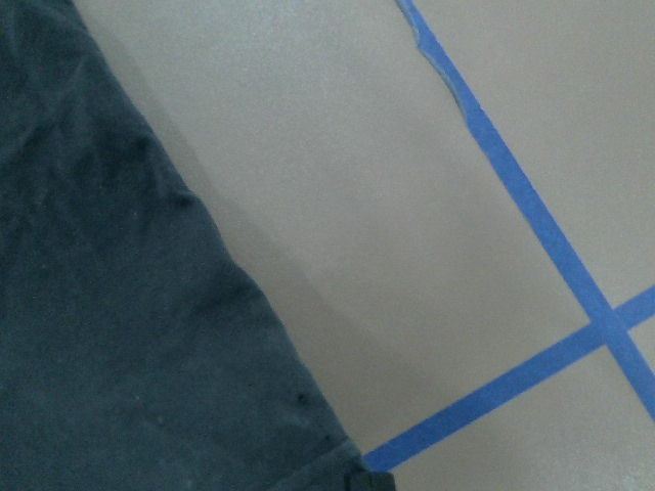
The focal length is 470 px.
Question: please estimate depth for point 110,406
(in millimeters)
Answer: 192 mm

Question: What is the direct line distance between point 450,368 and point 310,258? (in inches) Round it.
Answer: 3 in

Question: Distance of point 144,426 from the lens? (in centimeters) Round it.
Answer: 19 cm

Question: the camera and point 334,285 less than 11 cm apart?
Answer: no

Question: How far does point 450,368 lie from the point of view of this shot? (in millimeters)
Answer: 192 mm

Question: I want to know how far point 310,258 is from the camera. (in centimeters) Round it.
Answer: 20 cm

